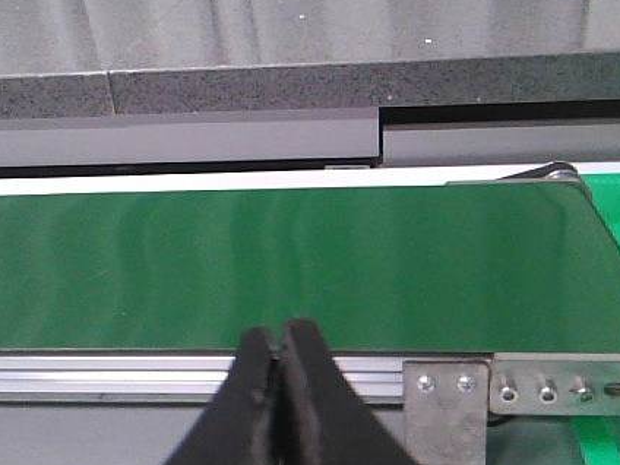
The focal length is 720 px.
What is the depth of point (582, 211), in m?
0.381
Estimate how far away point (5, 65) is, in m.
0.632
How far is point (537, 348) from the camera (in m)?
0.285
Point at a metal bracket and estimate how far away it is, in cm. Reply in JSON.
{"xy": [443, 391], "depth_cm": 29.0}
